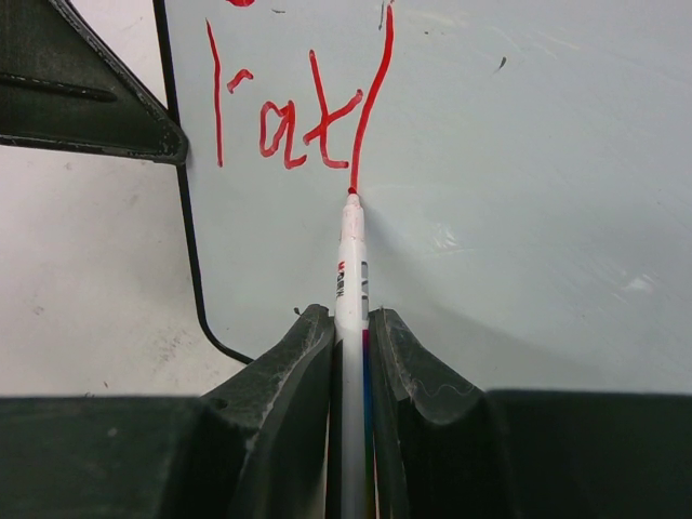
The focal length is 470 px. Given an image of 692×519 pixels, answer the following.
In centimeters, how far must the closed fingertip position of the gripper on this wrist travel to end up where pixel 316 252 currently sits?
6.4

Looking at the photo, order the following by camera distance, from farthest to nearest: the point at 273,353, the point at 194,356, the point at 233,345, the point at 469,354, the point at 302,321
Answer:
the point at 194,356, the point at 233,345, the point at 469,354, the point at 302,321, the point at 273,353

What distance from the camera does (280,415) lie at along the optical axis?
0.205 ft

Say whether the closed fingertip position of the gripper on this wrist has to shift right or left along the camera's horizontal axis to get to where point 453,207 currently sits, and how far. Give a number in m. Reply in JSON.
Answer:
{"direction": "right", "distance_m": 0.037}

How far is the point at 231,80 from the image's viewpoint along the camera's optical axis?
189mm

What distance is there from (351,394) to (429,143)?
0.300 ft

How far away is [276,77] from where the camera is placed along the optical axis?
179mm

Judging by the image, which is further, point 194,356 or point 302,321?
point 194,356

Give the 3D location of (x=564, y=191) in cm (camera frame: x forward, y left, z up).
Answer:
(14.6, -7.0, 2.1)

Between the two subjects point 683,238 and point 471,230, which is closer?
point 683,238

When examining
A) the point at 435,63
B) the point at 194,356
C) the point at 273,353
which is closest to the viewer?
the point at 273,353

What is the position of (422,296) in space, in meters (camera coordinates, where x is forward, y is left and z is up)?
(0.191, -0.031, -0.015)

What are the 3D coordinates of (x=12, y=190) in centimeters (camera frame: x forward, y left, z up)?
(39.5, 27.7, 5.7)

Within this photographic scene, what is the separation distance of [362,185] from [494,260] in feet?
0.19

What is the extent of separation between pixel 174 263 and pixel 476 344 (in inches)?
8.79

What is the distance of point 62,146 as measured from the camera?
19.0cm

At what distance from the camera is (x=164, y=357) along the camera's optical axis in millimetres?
305

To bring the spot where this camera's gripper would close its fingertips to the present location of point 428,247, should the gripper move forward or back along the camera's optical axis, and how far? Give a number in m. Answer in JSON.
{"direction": "forward", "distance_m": 0.030}

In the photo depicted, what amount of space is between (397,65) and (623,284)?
10.4 centimetres

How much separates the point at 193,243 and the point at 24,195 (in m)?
0.24

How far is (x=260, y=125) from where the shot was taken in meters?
0.19

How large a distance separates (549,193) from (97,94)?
0.18 meters

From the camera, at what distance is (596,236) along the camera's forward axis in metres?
0.15

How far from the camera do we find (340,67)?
0.17 m

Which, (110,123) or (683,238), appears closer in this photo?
(683,238)

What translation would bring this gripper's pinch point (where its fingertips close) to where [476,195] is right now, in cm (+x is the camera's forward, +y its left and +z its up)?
(1.2, -4.3, 4.0)

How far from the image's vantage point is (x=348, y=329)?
127 millimetres
